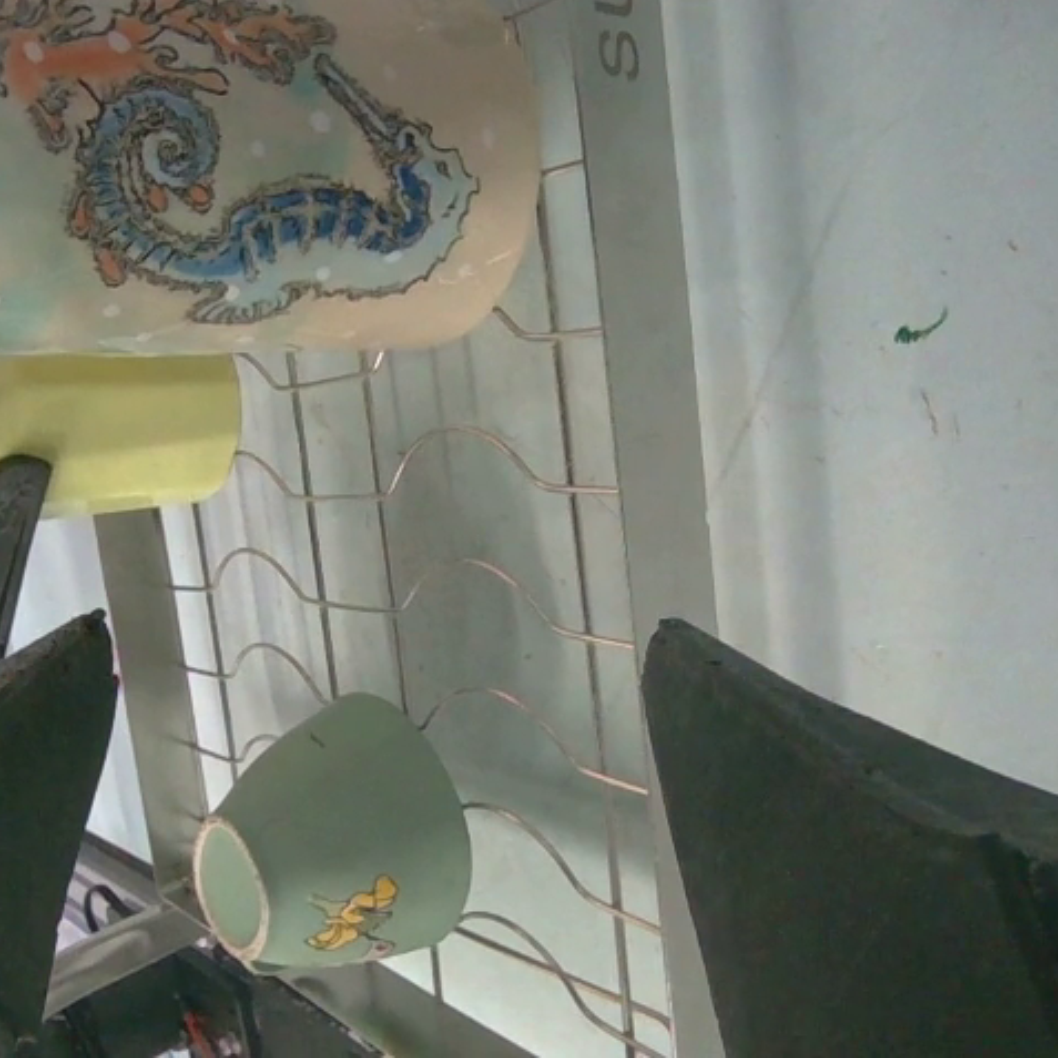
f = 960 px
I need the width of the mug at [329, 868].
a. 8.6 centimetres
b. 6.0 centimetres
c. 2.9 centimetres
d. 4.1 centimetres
a

